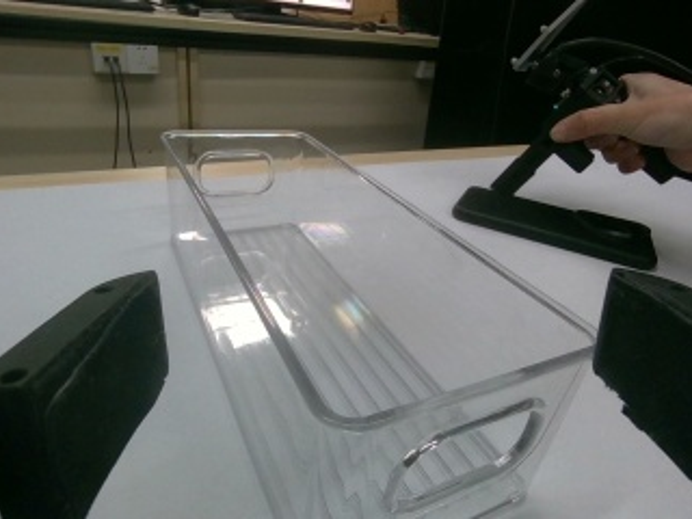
In this image, which is closer: the bin at 351,314 or pixel 688,102? bin at 351,314
What's the distance to pixel 457,128 from the camera position in centimetres? Digits only. 157.1
How far away does pixel 357,264 sit from the point where this was shot in centimetres? Digits only. 28.5
What's the z-distance of pixel 202,418 from the camera in centimetres? Digits only. 20.3
